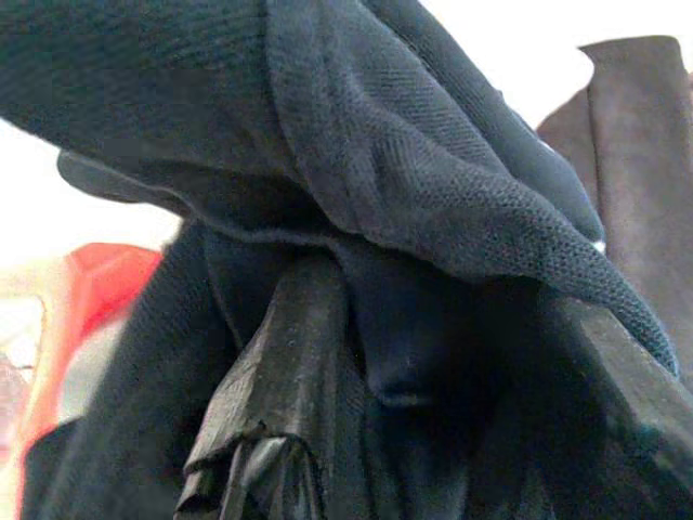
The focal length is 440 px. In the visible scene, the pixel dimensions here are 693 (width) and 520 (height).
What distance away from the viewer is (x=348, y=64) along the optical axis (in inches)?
2.47

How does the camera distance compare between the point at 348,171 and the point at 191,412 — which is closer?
the point at 348,171

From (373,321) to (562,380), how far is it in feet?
0.115

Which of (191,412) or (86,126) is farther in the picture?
(191,412)

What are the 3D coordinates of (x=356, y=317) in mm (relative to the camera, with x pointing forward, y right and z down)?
(85, 2, 12)

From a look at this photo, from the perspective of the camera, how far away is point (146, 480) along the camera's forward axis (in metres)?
0.082

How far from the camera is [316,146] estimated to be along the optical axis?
0.210 ft

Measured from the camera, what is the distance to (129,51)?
0.184 ft

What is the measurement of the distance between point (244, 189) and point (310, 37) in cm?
3.3

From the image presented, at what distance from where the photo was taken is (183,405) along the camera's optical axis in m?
0.086

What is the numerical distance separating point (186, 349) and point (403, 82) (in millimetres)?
65

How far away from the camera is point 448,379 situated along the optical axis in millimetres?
91

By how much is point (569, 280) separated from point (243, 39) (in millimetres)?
58

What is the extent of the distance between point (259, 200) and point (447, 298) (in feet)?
0.134

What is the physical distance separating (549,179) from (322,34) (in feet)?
0.206

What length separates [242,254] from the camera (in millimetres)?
89

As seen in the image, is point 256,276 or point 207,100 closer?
point 207,100

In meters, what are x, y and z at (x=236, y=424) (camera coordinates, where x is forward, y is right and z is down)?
(0.055, -0.014, 0.021)

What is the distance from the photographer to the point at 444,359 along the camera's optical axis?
90 millimetres

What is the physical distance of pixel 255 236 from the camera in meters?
0.086

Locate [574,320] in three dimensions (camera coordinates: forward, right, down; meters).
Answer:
(0.064, 0.033, 0.009)
